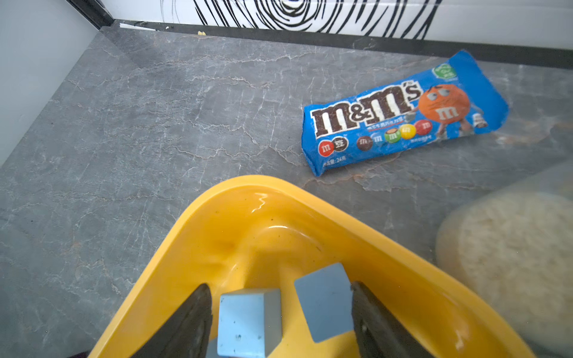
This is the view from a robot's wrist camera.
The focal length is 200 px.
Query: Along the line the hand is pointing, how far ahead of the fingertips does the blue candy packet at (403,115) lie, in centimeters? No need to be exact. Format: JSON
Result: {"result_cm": 9}
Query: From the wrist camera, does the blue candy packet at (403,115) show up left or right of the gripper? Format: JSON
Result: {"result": "right"}
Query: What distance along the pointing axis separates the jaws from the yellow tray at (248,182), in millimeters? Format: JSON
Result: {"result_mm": 31}
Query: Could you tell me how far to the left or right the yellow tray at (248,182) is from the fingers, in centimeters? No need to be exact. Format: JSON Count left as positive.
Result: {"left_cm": 2}
